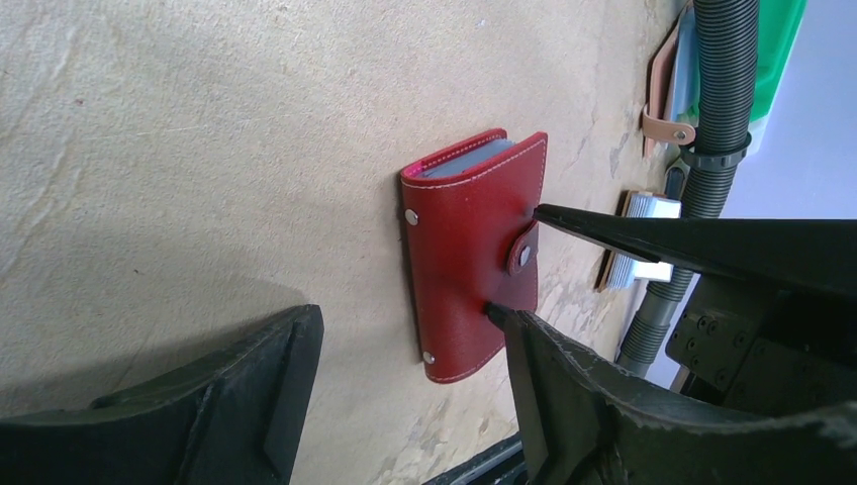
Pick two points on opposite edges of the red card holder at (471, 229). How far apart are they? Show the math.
Actual size ≈ 11.3 cm
Edges: (460, 379), (475, 136)
Apparent size = sqrt((475 - 460)^2 + (379 - 136)^2) = 243 px
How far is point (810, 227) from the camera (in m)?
0.121
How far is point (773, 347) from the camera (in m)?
0.140
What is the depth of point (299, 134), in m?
0.131
